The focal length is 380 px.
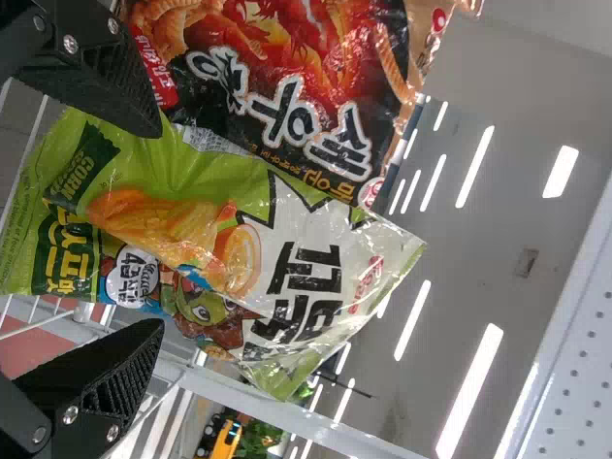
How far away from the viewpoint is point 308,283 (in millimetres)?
244

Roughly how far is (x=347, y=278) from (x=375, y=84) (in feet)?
0.408

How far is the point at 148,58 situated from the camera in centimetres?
21.6

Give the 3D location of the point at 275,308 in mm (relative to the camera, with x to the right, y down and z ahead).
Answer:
(-19, 49, 241)

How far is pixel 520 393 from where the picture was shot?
28.9 centimetres

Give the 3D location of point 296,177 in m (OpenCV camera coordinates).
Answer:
(-0.006, -0.035, 0.252)

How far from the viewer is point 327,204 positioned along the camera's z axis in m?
0.244

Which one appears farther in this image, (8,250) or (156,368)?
(156,368)

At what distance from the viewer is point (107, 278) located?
0.783 feet

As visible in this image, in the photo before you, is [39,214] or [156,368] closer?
[39,214]

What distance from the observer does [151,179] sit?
0.692 ft

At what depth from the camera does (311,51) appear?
0.220m

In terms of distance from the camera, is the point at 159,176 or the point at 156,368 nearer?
the point at 159,176

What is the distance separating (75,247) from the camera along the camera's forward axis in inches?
8.81

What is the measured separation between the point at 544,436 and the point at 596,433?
0.128ft

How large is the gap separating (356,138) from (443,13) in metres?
0.101

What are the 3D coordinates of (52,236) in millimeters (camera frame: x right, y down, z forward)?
(-144, 4, 217)

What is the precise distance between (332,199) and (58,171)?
0.510 feet

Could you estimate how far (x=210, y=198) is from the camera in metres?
0.217

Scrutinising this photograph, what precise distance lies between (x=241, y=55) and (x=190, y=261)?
0.120 m

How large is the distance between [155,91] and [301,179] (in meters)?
0.102
